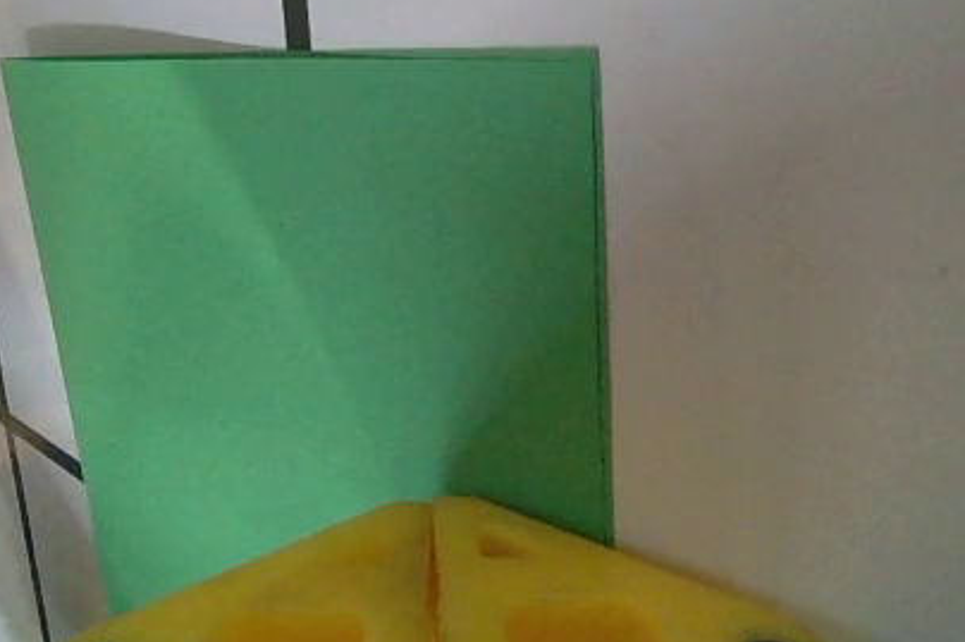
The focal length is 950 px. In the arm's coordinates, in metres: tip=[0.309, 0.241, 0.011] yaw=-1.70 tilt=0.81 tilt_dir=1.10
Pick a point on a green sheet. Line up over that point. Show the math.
Green sheet: pixel (326, 263)
Where the gripper would land: (449, 539)
Gap right in the picture ≈ -0.015 m
Gap up in the picture ≈ 0.027 m
Picture right, in the arm's axes = (cos(yaw), sin(yaw)) = (cos(-1.70), sin(-1.70)) = (-0.129, -0.992)
Picture up, in the arm's axes = (-sin(yaw), cos(yaw)) = (0.992, -0.129)
Move = gap right · picture right + gap up · picture up = -0.015 · (-0.129, -0.992) + 0.027 · (0.992, -0.129) = (0.029, 0.011) m
Goal = tip + move = (0.309, 0.241) + (0.029, 0.011) = (0.338, 0.252) m
Distance to move = √(0.029² + 0.011²) = 0.031 m
Lined up before the move (within 0.02 m)? 0.031 ≥ 0.02, so no
